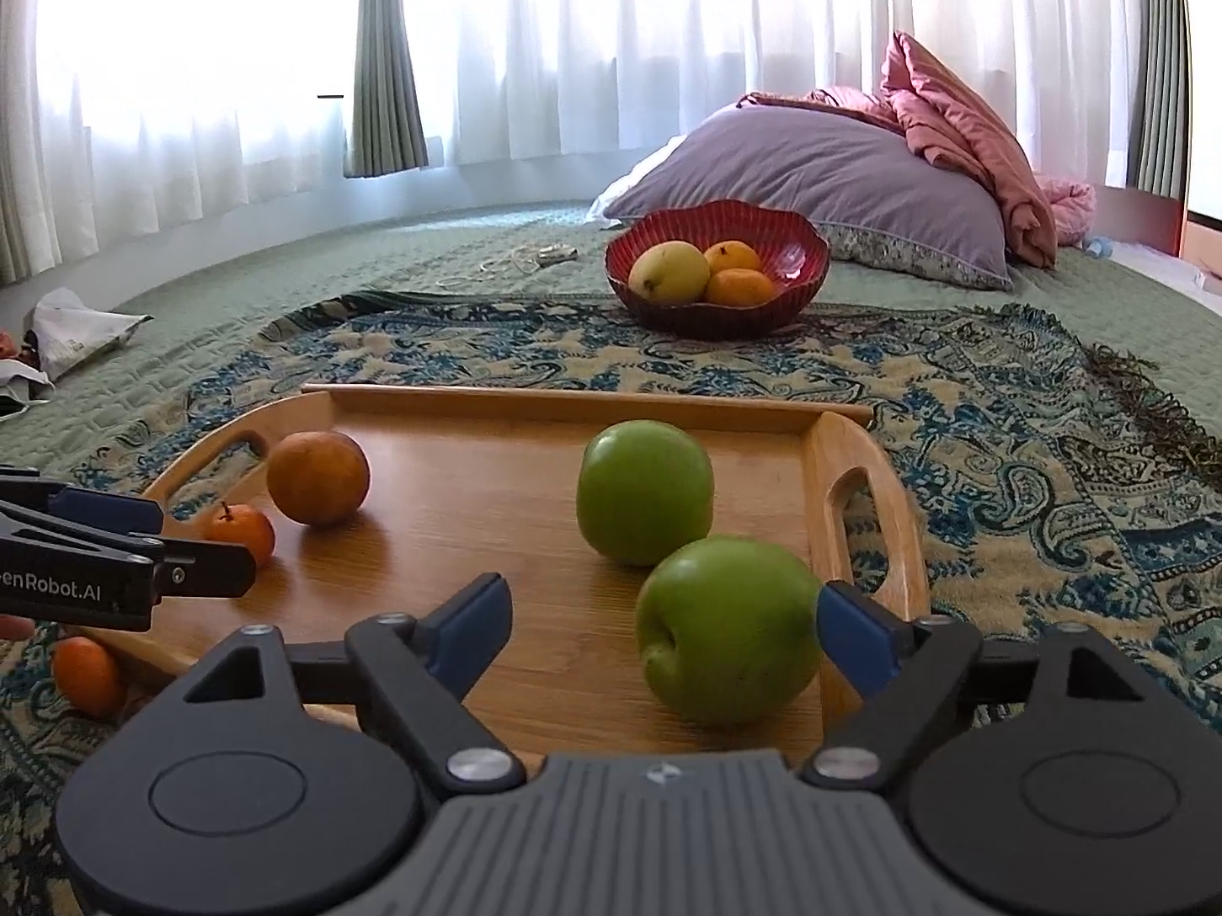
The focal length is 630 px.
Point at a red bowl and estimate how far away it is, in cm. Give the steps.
Pixel: (792, 255)
Endpoints: (606, 270), (827, 270)
Span in the image = 827 − 606 = 221 px
Real span ≈ 21.2 cm
Distance = focal length × real span ÷ span in the image = 630 × 21.2 ÷ 221 = 60.4 cm
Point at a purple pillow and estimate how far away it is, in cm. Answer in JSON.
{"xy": [882, 205], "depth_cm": 83.1}
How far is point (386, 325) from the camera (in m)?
0.59
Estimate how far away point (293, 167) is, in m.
1.34
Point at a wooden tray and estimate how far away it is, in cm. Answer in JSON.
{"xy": [474, 468], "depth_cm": 32.5}
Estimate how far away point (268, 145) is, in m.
1.23
